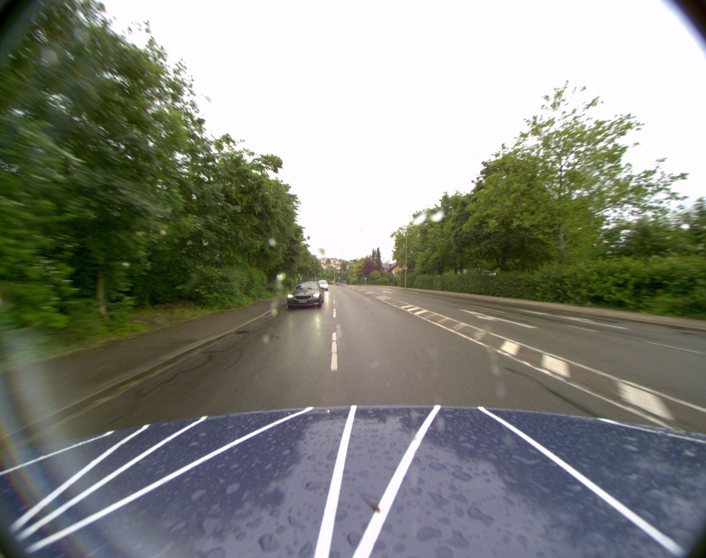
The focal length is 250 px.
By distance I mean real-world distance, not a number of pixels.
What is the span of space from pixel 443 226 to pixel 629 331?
21.8 m

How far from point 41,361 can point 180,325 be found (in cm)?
413

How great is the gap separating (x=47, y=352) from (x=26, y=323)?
110cm

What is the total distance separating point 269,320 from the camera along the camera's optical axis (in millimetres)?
10764

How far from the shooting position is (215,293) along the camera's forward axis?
12.6 m

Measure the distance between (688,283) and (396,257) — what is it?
3723 centimetres

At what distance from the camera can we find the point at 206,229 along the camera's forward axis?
11984 millimetres

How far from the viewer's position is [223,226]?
12.0 meters

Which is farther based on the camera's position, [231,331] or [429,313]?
[429,313]

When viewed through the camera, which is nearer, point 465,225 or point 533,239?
point 533,239

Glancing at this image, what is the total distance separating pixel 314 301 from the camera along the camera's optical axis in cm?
1354

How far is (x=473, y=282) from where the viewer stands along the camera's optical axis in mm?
23293

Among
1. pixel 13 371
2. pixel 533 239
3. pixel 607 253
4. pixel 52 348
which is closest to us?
pixel 13 371

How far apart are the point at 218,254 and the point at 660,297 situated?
1939cm

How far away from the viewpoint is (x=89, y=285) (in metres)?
6.59

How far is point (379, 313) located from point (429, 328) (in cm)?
415

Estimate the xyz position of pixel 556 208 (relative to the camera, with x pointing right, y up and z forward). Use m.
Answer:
(11.92, 4.32, 14.66)

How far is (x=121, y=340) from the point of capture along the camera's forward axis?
21.0 feet

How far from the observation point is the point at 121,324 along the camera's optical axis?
6.95 metres

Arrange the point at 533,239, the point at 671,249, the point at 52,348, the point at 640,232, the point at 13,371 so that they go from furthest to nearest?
the point at 533,239, the point at 640,232, the point at 671,249, the point at 52,348, the point at 13,371

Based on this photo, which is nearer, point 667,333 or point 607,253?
point 667,333

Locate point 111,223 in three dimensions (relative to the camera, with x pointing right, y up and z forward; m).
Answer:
(-5.79, 1.38, 5.91)

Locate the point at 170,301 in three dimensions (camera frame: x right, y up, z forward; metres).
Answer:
(-8.64, -0.91, 11.65)
